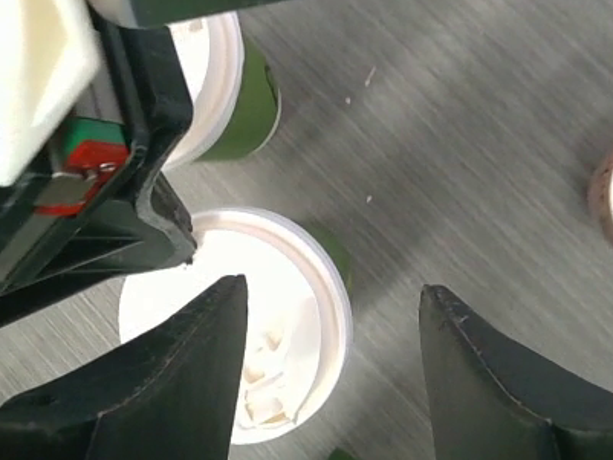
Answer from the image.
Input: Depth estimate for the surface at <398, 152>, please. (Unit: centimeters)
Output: 32.5
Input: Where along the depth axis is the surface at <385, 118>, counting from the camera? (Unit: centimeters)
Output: 32.6
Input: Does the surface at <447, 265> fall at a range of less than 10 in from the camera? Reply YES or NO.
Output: NO
